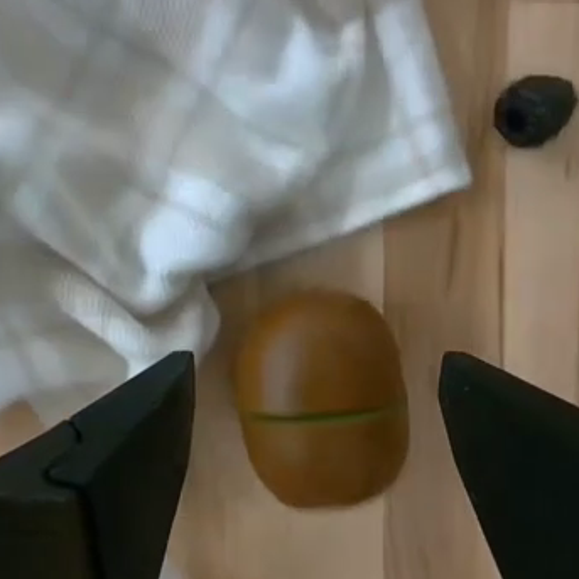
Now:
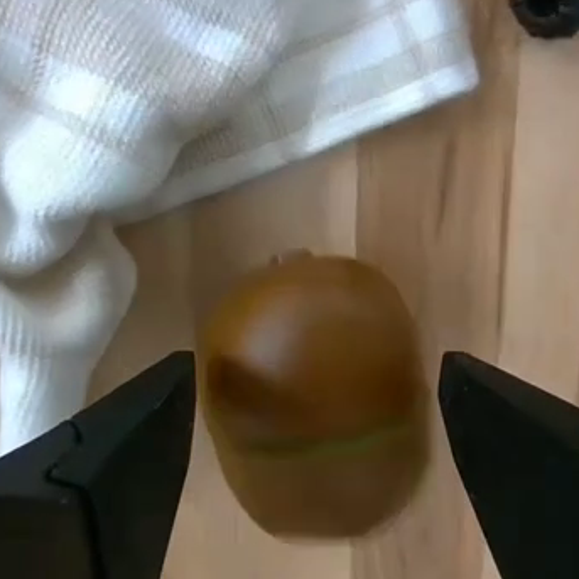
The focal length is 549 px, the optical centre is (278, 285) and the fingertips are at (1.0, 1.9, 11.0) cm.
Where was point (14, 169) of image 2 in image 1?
[147, 242]
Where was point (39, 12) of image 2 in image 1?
[170, 143]
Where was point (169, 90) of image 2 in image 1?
[250, 189]
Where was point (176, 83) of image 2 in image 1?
[254, 184]
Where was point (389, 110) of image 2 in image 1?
[403, 200]
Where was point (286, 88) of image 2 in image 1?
[329, 187]
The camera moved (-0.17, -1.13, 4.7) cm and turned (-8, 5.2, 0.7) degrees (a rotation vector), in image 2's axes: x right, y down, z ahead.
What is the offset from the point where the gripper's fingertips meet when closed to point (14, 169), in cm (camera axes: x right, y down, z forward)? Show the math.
Same point in image 1: (147, 242)
Lens distortion: small
Corrected for the turn = (147, 242) rotated by (8, -5.2, -0.7) degrees = (88, 163)
Parallax in x = 88 - 14 = 74 px
Pixels from centre = 88 - 278 = -190 px
Depth = (focal length * move right - pixels from centre * move ahead) / parallax = (549 * (-0.17) - (-190) * 4.7) / 74 = (-93.33 - (-893)) / 74 = 799.67 / 74 = 10.8 cm
Right of the camera = (x - centre x) * depth / focal length = (14 - 278) * 10.8 / 549 = -5.2 cm
Down from the camera = (y - centre y) * depth / focal length = (169 - 285) * 10.8 / 549 = -2.3 cm
From the fingertips = (right, down, depth) - fingertips = (-5.2, -2.3, 10.8) - (1.0, 1.9, 11.0) = (-6.2, -4.2, -0.2) cm
Would the fingertips close on that exact spot? no
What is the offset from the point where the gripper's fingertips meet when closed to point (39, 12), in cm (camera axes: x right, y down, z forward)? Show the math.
Same point in image 1: (170, 143)
Lens distortion: small
Corrected for the turn = (170, 143) rotated by (8, -5.2, -0.7) degrees = (108, 55)
Parallax in x = 108 - 39 = 69 px
Pixels from centre = 108 - 278 = -170 px
Depth = (focal length * move right - pixels from centre * move ahead) / parallax = (549 * (-0.17) - (-170) * 4.7) / 69 = (-93.33 - (-799)) / 69 = 705.67 / 69 = 10.2 cm
Right of the camera = (x - centre x) * depth / focal length = (39 - 278) * 10.2 / 549 = -4.4 cm
Down from the camera = (y - centre y) * depth / focal length = (12 - 285) * 10.2 / 549 = -5.1 cm
From the fingertips = (right, down, depth) - fingertips = (-4.4, -5.1, 10.2) - (1.0, 1.9, 11.0) = (-5.4, -7.0, -0.8) cm
Would the fingertips close on that exact spot? no
